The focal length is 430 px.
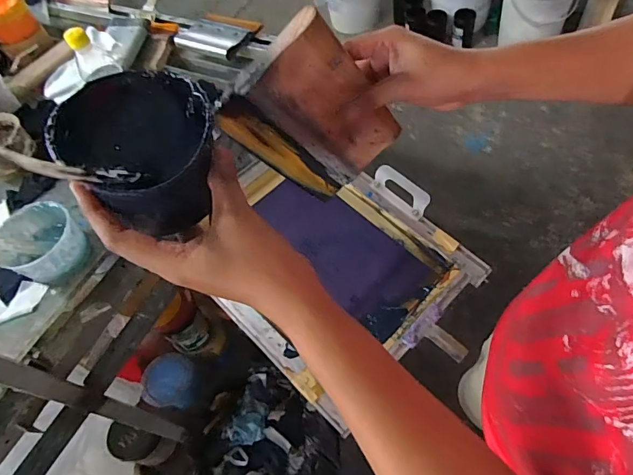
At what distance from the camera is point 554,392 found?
30.1 cm

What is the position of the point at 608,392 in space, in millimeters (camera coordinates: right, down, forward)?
(182, 96, 257)

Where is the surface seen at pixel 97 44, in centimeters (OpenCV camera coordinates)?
(-42.8, -38.0, 87.8)

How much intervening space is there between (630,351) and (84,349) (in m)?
0.725

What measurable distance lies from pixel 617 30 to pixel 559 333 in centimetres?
26.6

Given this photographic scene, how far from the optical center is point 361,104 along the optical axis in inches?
15.65

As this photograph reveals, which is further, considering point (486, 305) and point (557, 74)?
point (486, 305)

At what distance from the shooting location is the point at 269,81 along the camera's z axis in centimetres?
35.2

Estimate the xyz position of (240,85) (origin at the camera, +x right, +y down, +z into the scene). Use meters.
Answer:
(-0.060, -0.121, 0.348)

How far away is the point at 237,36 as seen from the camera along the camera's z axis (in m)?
0.870

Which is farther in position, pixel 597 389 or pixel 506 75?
pixel 506 75

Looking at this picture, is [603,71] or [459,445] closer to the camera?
[459,445]

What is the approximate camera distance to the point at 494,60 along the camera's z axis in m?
0.372

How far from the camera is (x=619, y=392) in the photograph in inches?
9.86

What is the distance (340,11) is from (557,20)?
35.32 inches

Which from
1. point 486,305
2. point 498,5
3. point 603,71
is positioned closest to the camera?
point 603,71

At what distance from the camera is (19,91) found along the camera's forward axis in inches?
35.64

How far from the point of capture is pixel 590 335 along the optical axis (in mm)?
277

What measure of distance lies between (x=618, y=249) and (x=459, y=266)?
472 millimetres

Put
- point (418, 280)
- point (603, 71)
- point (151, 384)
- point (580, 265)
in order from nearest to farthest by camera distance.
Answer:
point (580, 265) < point (603, 71) < point (418, 280) < point (151, 384)

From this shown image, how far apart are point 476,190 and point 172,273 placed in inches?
58.15

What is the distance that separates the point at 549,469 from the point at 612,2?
2.002m

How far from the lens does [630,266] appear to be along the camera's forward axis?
0.845ft
